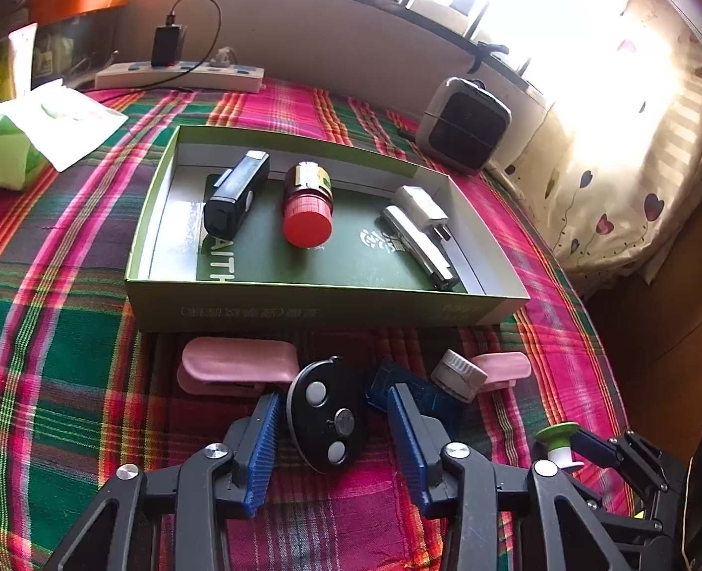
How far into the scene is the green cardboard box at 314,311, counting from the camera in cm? About 13.3cm
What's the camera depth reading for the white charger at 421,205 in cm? About 23.8cm
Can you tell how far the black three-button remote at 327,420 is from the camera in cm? About 10.5cm
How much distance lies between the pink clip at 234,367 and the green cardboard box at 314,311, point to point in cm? About 4.5cm
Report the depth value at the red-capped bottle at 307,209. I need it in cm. About 16.3cm
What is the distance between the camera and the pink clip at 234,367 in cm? About 10.1cm
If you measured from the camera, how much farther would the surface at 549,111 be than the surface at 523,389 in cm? About 28.2cm
